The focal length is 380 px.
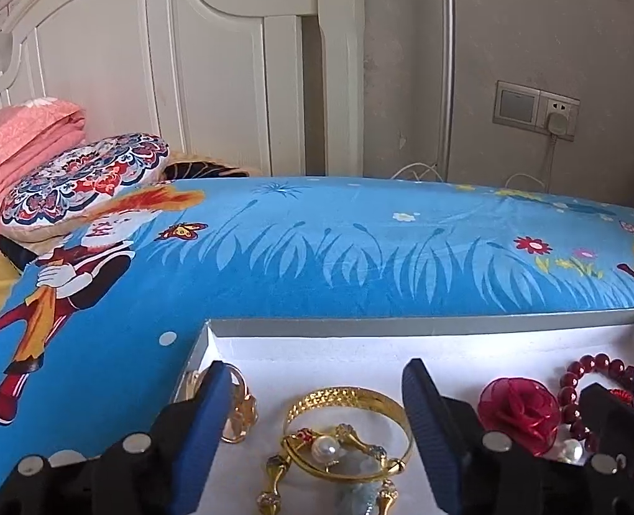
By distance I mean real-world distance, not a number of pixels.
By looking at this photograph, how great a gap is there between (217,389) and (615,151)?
844mm

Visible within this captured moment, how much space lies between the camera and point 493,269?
0.952 feet

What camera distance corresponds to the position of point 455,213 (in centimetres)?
37.0

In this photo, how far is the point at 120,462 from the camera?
6.4cm

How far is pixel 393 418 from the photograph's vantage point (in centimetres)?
17.6

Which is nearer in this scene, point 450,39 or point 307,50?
point 450,39

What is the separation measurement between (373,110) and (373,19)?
0.639 ft

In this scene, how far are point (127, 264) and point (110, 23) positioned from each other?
876 mm

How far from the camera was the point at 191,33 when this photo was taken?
0.735 meters

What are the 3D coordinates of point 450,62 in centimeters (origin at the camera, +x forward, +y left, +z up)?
(57.1, -22.8, 33.8)

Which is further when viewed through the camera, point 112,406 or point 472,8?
point 472,8

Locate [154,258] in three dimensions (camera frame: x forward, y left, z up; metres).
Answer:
(0.316, 0.142, 0.000)

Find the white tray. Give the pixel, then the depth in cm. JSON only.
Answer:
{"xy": [444, 329], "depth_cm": 20.4}

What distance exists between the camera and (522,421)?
0.151 meters

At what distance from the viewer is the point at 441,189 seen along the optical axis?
417 mm

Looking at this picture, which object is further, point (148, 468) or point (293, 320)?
point (293, 320)

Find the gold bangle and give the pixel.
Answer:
[350, 413]

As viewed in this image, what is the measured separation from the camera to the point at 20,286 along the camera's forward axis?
285mm

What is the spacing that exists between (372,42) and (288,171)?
0.337 meters
